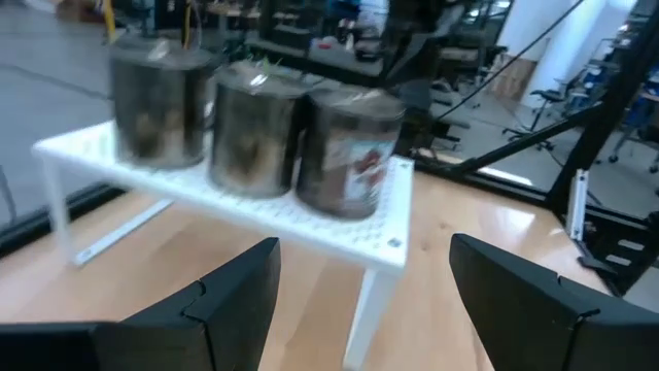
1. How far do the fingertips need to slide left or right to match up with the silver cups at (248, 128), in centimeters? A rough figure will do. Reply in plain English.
The left/right gap between the gripper fingers and the silver cups at (248, 128) measures 7 cm to the left.
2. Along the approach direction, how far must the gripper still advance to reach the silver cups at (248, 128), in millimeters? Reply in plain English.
In the gripper's forward direction, the gap from the tips to the silver cups at (248, 128) measures 146 mm.
